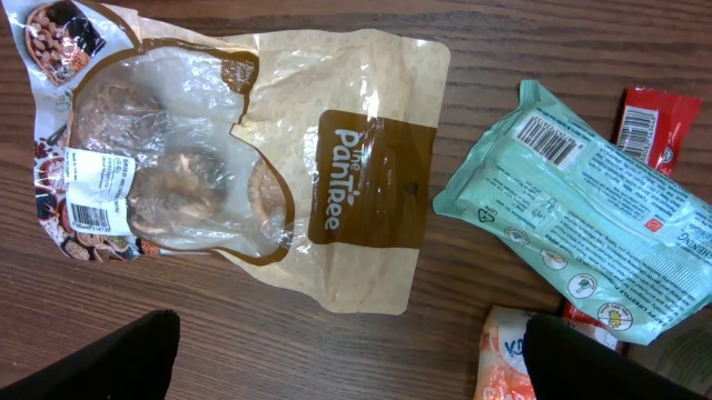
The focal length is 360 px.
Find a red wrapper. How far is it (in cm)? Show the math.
Location: (659, 111)
Opposite edges: (623, 111), (683, 137)
Size in the image = sqrt((683 - 623)**2 + (137 - 111)**2) = 65 px
True size ~ 3.2 cm
Distance from the camera = focal length * true size / size in the image = 360 * 3.2 / 65 = 17.7 cm
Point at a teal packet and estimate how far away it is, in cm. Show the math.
Location: (599, 221)
Opposite edges: (549, 281), (635, 161)
Size in the image = sqrt((635 - 549)**2 + (281 - 161)**2) = 148 px
True size ~ 6.6 cm
Distance from the camera = focal length * true size / size in the image = 360 * 6.6 / 148 = 16.1 cm
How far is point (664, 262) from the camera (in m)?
0.157
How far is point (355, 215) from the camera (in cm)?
19.2
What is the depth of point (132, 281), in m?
0.239
